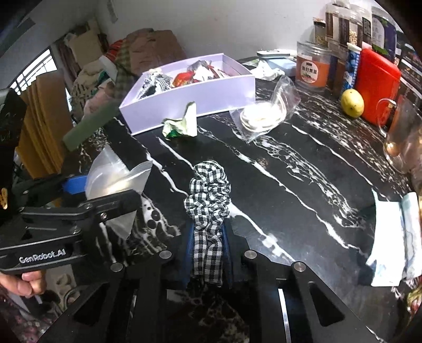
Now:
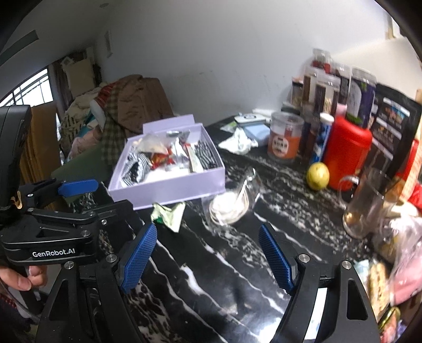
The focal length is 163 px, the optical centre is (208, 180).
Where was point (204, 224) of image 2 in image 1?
[235, 134]
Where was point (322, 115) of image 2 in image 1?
[349, 44]
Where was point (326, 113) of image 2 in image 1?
[353, 44]
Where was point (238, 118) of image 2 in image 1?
[260, 51]
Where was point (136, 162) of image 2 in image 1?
[153, 85]
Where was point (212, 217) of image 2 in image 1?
[244, 124]
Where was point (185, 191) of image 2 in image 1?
[209, 101]
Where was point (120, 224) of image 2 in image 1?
[132, 145]
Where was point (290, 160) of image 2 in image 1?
[320, 89]
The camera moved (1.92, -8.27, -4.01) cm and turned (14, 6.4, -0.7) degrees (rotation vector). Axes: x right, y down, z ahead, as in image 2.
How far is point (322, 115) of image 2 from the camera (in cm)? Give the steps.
Match in image 1: (349, 44)
Lens distortion: too large to triangulate
Depth: about 25.7 cm
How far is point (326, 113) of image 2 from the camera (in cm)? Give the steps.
Match in image 1: (353, 44)
Lens distortion: too large to triangulate
Depth: about 26.0 cm
